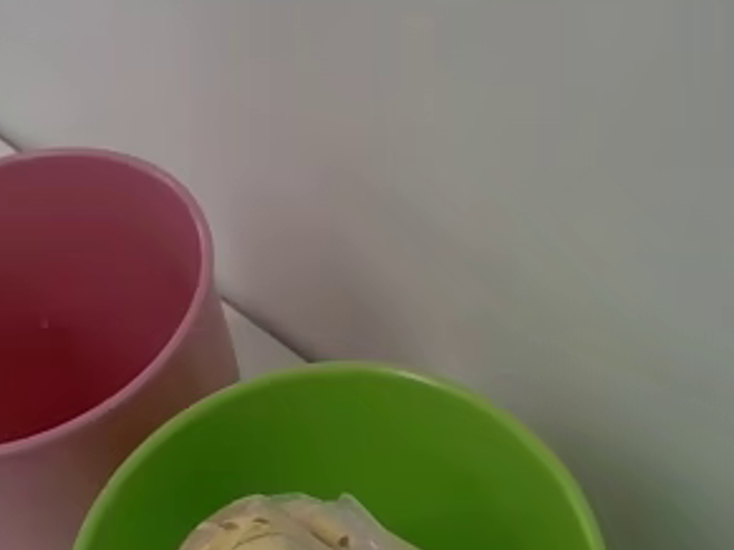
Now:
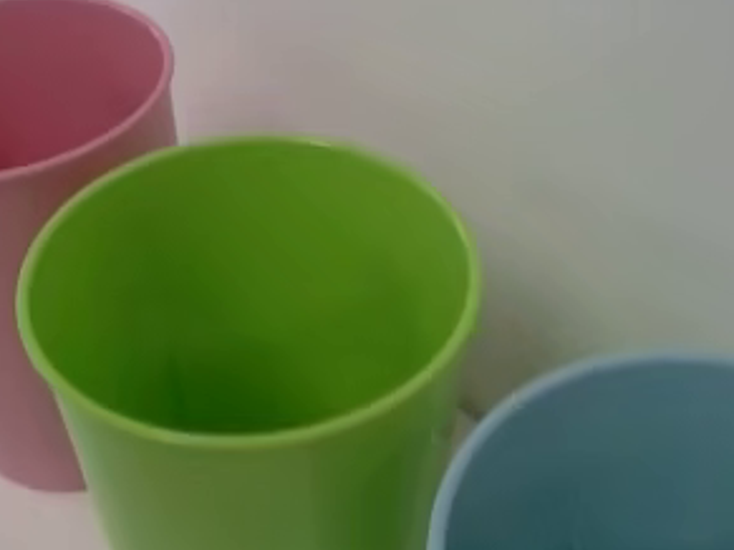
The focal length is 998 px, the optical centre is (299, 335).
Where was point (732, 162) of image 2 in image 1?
out of view
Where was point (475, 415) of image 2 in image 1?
out of view
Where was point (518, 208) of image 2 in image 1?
[632, 383]
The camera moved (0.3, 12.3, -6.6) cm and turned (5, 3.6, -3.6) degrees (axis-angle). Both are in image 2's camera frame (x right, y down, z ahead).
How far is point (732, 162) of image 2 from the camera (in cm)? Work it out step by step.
Same point in image 1: out of view, so can't triangulate
Depth by eye ≈ 37.5 cm
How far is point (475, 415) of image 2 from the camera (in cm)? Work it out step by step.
Same point in image 1: out of view, so can't triangulate
Depth by eye ≈ 58.3 cm
